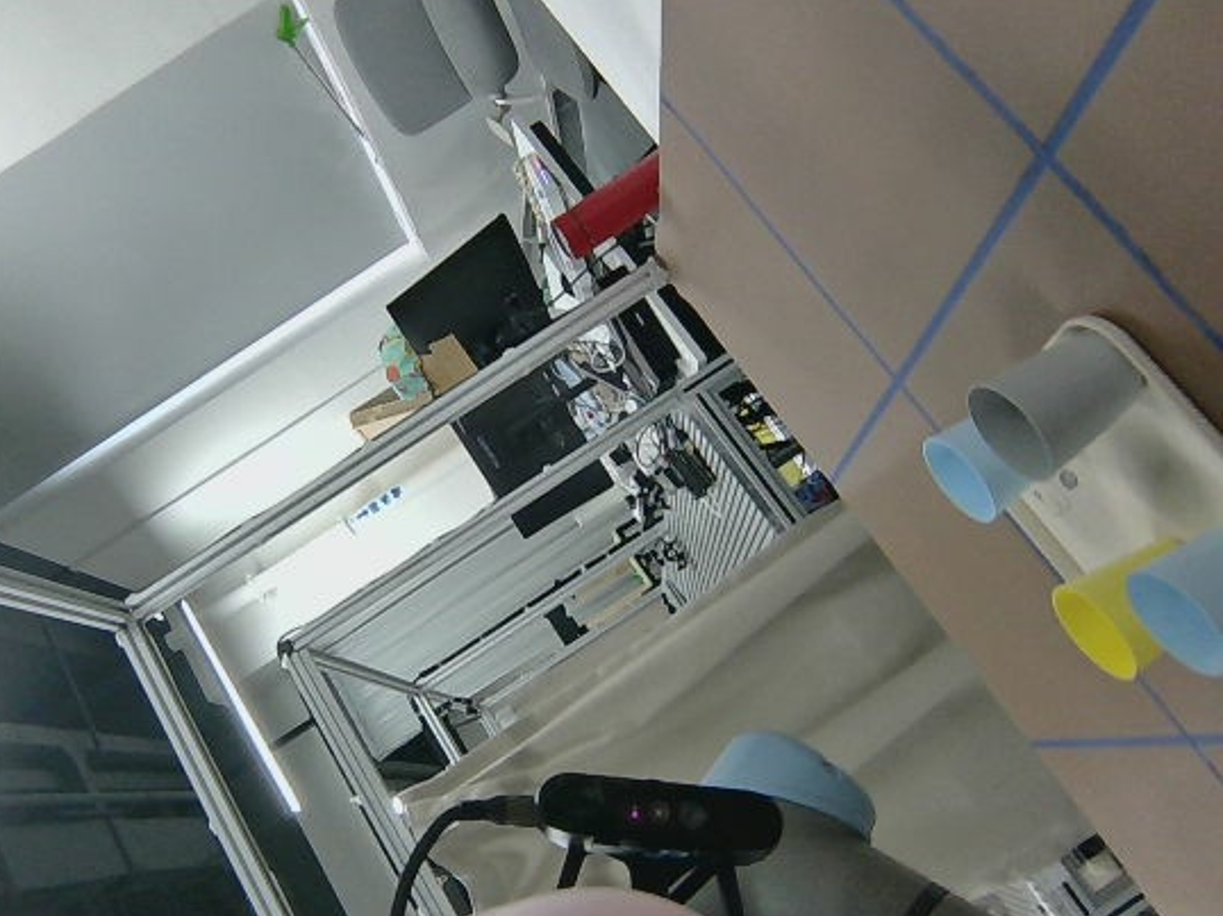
Query: The cup @ (1037, 414) — depth? [cm] Answer in JSON.
Result: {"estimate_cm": 65.5}
Query: Measure the width of the cup @ (1037, 414) from the image. [cm] Answer in JSON.
Result: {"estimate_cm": 6.4}
Query: From the image, estimate how long the cup @ (1037, 414) really is. [cm] Answer in JSON.
Result: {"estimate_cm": 9.7}
